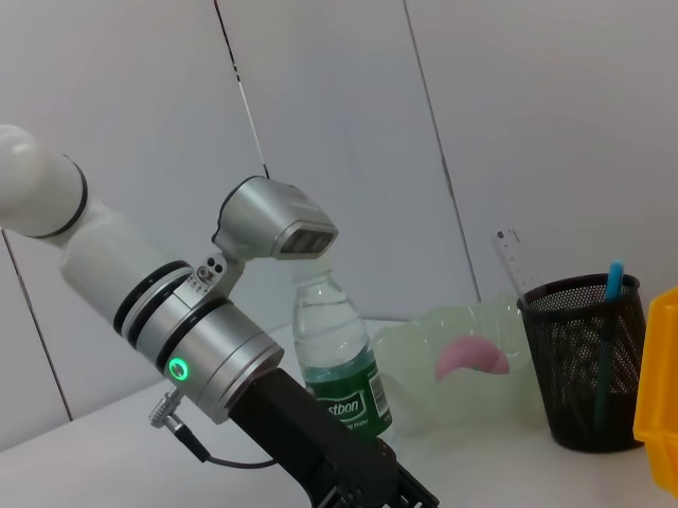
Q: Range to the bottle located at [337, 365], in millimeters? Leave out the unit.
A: 481
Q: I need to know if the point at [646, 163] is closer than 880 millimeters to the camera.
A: Yep.
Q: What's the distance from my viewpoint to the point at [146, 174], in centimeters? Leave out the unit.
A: 96.5
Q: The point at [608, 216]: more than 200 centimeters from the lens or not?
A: Nope.
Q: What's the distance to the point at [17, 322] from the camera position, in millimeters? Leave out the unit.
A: 864
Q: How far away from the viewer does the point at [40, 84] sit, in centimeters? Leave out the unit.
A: 88.3
